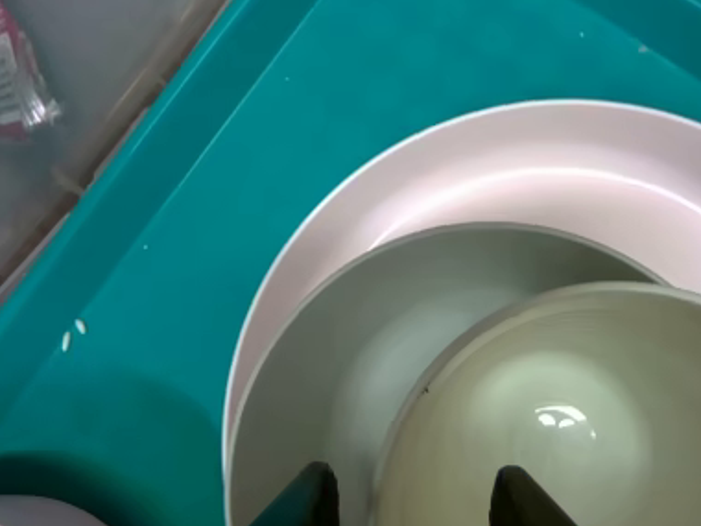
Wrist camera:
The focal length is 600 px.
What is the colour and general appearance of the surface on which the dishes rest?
A smooth teal surface with raised edges

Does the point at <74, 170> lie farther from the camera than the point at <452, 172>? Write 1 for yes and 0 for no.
1

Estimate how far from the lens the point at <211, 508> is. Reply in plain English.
That's 0.191 m.

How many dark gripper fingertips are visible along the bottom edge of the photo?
Two fingertips

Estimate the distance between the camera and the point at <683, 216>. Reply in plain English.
Estimated at 0.160 m.

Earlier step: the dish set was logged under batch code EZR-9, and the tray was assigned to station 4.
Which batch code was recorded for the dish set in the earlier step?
The recorded batch code was EZR-9.

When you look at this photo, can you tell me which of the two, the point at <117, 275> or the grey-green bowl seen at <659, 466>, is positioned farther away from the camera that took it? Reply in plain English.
The point at <117, 275> is the more distant one.

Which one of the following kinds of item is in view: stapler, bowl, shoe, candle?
Bowl

